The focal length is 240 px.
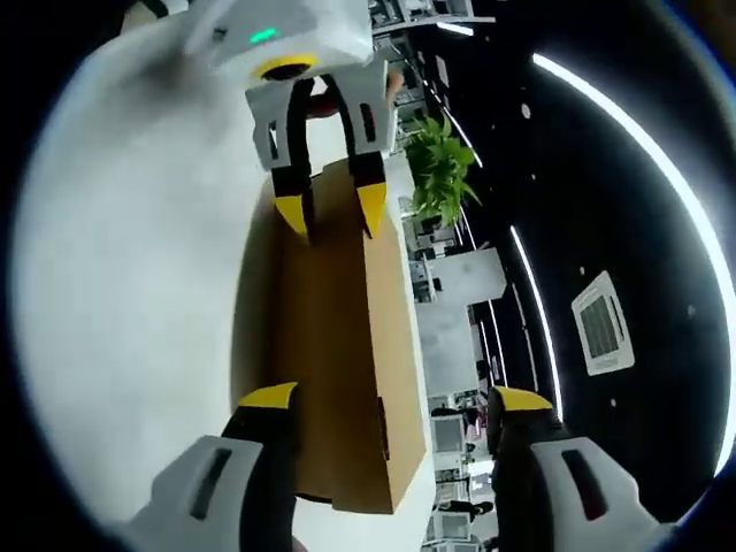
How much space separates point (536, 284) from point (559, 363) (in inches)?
56.79

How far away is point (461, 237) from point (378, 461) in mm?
5937

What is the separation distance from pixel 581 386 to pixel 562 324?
3.280 ft

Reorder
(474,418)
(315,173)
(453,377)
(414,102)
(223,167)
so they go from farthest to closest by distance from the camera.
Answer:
(414,102) → (474,418) → (453,377) → (315,173) → (223,167)

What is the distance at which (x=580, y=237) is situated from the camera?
219.5cm

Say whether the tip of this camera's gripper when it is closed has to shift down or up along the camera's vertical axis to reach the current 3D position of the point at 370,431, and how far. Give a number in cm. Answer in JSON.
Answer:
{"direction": "down", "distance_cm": 3.3}

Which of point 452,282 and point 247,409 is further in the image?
point 452,282

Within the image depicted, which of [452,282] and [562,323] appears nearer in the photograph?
[562,323]

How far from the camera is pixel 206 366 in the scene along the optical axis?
4.50 inches

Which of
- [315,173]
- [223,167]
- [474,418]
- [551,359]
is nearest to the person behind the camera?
[223,167]

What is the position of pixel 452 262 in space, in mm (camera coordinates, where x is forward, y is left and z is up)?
(5525, -1553, 417)

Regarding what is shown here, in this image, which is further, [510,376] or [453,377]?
[510,376]

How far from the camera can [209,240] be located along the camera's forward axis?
13.7cm

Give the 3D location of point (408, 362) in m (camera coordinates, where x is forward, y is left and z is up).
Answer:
(0.233, -0.023, -0.082)

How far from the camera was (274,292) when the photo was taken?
192 millimetres

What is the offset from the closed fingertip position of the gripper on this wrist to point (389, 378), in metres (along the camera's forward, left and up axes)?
(0.034, 0.009, -0.014)

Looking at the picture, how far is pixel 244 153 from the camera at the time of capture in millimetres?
179

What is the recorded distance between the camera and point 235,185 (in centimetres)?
16.7

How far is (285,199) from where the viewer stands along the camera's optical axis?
165 millimetres

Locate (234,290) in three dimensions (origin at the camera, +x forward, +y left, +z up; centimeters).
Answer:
(15.5, 11.3, -0.7)

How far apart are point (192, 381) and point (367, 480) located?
0.120 metres

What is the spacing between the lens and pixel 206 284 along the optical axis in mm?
130

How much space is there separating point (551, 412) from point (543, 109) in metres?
3.463

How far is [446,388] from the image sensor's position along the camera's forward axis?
101.1cm

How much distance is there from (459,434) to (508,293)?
413.3 centimetres

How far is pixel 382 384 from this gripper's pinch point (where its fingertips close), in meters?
0.024

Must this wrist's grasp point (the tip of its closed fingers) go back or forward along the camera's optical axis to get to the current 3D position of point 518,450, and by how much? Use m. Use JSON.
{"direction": "back", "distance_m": 0.070}
